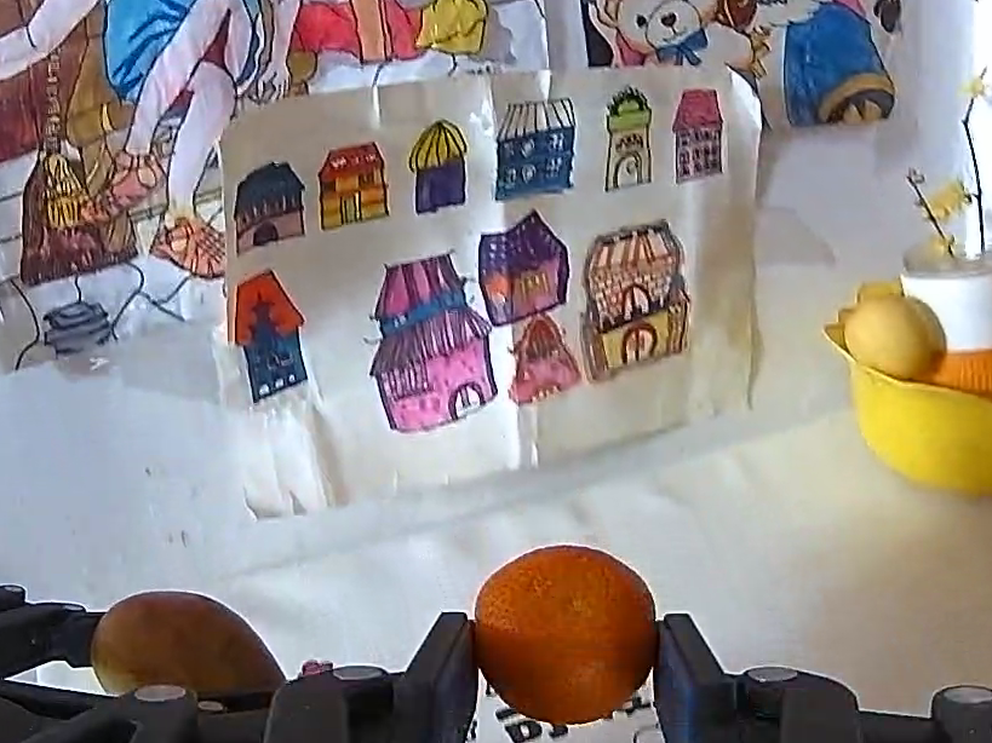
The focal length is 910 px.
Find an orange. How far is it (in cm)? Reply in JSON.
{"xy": [565, 634], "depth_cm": 13.2}
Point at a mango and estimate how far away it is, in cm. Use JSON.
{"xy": [175, 643], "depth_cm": 24.5}
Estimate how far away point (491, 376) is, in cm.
57.7
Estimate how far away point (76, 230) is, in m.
0.453
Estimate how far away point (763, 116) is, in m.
0.584
